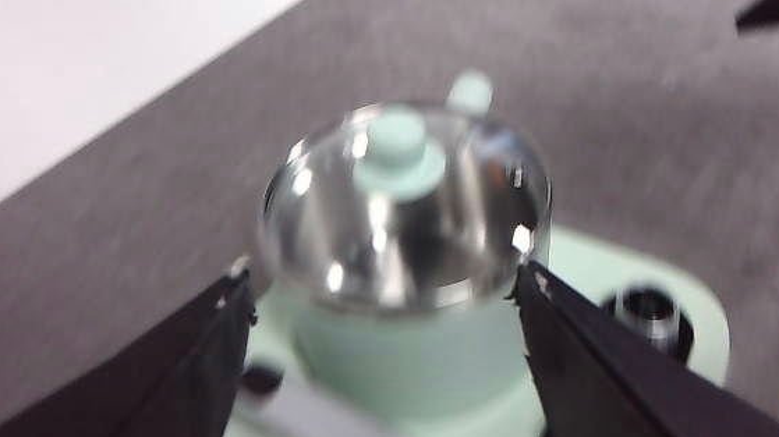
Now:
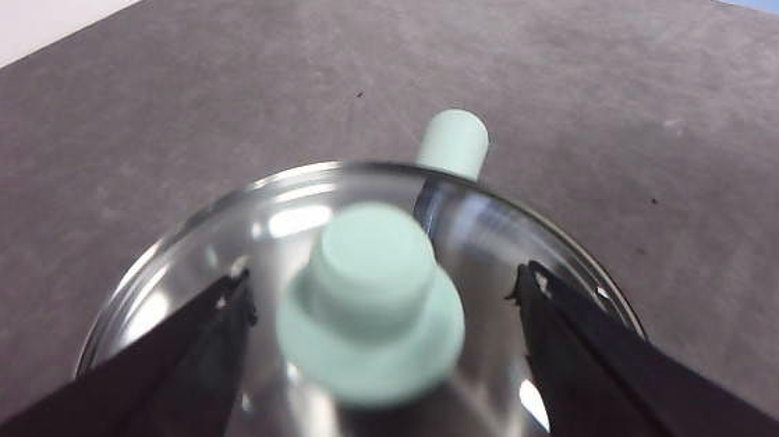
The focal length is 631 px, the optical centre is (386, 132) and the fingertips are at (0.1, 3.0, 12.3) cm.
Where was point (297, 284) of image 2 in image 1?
[364, 156]
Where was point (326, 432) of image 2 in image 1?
[386, 217]
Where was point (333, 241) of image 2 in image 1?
[377, 130]
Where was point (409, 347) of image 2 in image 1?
[418, 175]
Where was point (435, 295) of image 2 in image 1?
[429, 147]
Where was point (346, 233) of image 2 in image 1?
[384, 126]
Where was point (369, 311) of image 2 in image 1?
[395, 155]
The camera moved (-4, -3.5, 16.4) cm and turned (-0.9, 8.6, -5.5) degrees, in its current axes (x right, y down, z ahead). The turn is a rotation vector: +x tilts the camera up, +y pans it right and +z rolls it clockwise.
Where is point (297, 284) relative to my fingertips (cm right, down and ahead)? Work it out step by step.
Match in image 1: (364, 156)
Lens distortion: small
With the camera's turn undone = (364, 156) rotated by (0.9, -8.6, 5.5) degrees = (266, 140)
Shift in y = 140 - 284 = -144 px
Pixels from centre = 140 - 132 = 8 px
Depth = (focal length * move down - pixels from centre * move ahead) / shift = (631 * (-3.5) - 8 * 16.4) / (-144) = (-2208.5 - 131.2) / (-144) = -2339.7 / (-144) = 16.2 cm
Right of the camera = (x - centre x) * depth / focal length = (297 - 386) * 16.2 / 631 = -2.3 cm
Down from the camera = (y - centre y) * depth / focal length = (284 - 132) * 16.2 / 631 = 3.9 cm
Offset = (right, down, depth) - fingertips = (-2.3, 3.9, 16.2) - (0.1, 3.0, 12.3) = (-2.4, 0.9, 3.9) cm
Is that point where the fingertips would close? no
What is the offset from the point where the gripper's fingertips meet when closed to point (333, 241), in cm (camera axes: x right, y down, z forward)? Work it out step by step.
Match in image 1: (377, 130)
Lens distortion: small
With the camera's turn undone = (377, 130) rotated by (0.9, -8.6, 5.5) degrees = (282, 115)
Shift in y = 115 - 241 = -126 px
Pixels from centre = 115 - 132 = -17 px
Depth = (focal length * move down - pixels from centre * move ahead) / shift = (631 * (-3.5) - (-17) * 16.4) / (-126) = (-2208.5 - (-278.8)) / (-126) = -1929.7 / (-126) = 15.3 cm
Right of the camera = (x - centre x) * depth / focal length = (333 - 386) * 15.3 / 631 = -1.3 cm
Down from the camera = (y - centre y) * depth / focal length = (241 - 132) * 15.3 / 631 = 2.6 cm
Offset = (right, down, depth) - fingertips = (-1.3, 2.6, 15.3) - (0.1, 3.0, 12.3) = (-1.4, -0.4, 3.0) cm
Is that point where the fingertips would close? no
